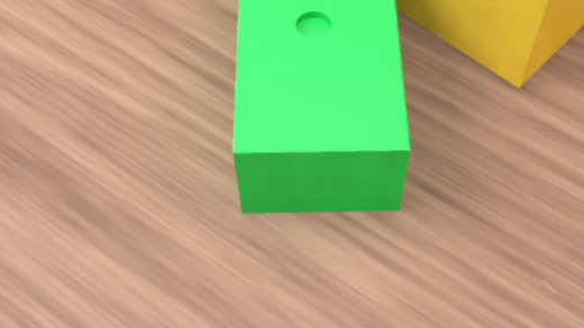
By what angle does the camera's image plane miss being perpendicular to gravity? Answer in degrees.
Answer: 34
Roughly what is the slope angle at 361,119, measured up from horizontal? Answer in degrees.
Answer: 0
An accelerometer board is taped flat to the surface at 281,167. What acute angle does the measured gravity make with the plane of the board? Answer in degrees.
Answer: 0
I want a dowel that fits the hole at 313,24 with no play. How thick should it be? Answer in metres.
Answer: 0.011
